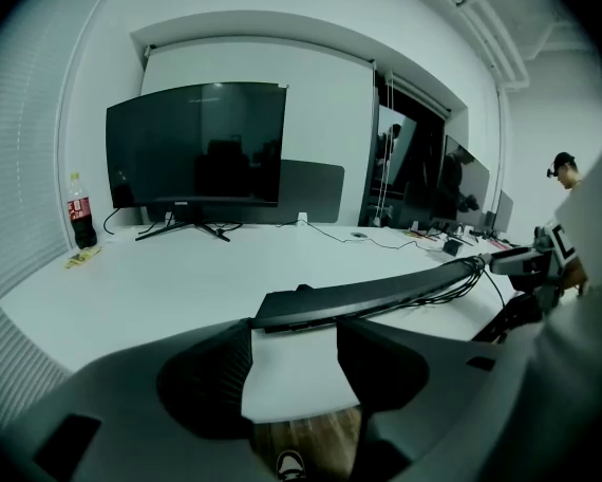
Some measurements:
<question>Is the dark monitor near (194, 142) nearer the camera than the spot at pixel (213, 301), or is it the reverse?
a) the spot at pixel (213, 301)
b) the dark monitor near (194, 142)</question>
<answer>a</answer>
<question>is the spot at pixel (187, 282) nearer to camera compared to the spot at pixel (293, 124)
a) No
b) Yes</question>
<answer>b</answer>
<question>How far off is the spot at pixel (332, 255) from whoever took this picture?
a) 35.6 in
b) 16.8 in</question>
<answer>b</answer>
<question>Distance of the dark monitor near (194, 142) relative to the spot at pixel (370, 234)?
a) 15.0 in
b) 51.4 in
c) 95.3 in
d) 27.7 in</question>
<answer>d</answer>
